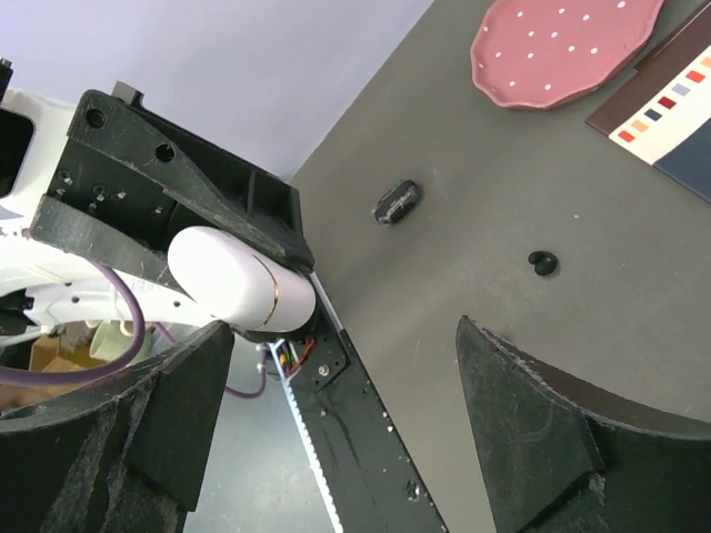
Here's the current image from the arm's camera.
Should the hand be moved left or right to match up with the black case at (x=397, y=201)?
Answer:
Looks like right.
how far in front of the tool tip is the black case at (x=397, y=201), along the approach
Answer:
About 0.331m, forward only.
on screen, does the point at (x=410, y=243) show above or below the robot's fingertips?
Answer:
The point at (x=410, y=243) appears above the robot's fingertips in the picture.
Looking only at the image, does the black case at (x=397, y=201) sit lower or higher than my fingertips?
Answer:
In the image, the black case at (x=397, y=201) appears higher than the fingertips.
